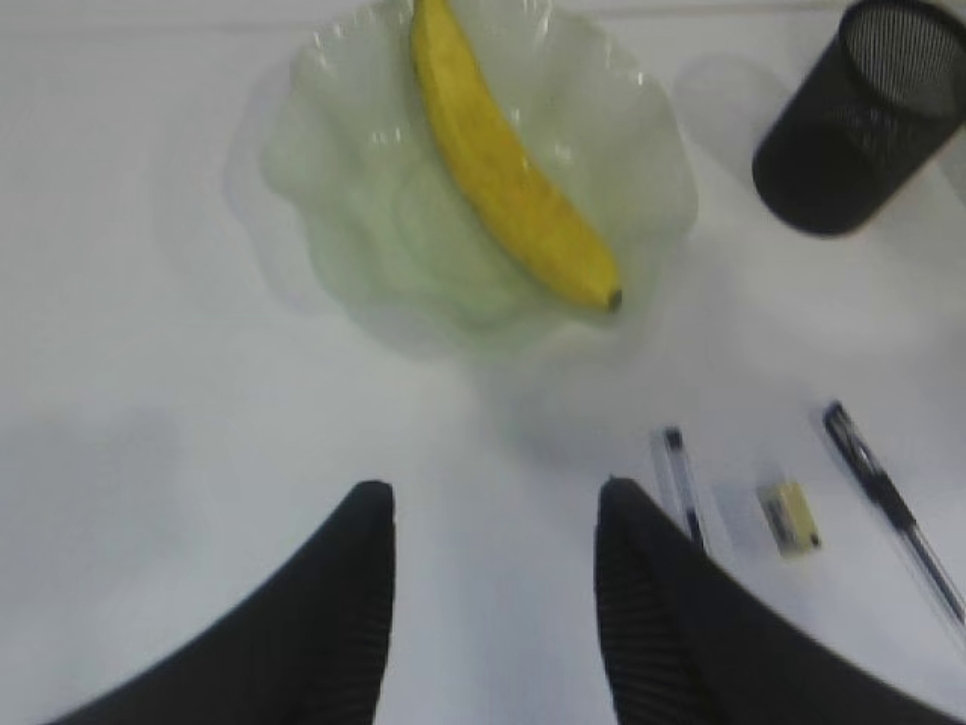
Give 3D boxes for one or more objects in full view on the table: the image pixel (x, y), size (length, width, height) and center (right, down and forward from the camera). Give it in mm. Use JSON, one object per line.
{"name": "small yellow block", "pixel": [793, 526], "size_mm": [34, 13, 22], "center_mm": [148, 76, 368]}

